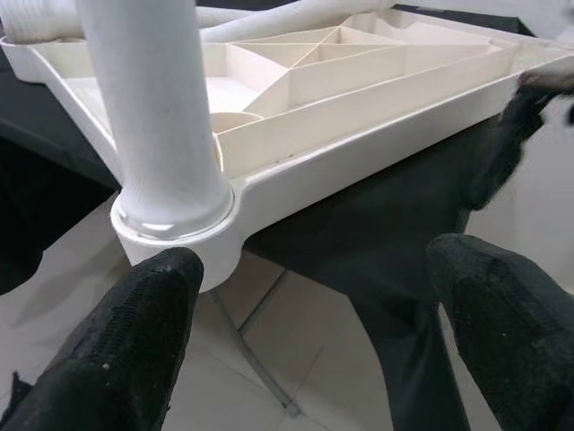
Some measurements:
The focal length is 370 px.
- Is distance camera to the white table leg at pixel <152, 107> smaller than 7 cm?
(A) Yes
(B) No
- B
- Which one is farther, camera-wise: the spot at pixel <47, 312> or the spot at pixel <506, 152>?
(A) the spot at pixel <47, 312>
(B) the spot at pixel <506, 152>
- A
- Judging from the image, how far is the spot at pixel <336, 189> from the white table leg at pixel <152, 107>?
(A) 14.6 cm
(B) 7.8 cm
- A
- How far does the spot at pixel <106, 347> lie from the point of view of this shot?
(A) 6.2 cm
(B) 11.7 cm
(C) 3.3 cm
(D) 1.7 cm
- A
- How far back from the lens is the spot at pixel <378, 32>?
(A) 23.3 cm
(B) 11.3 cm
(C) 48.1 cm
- C
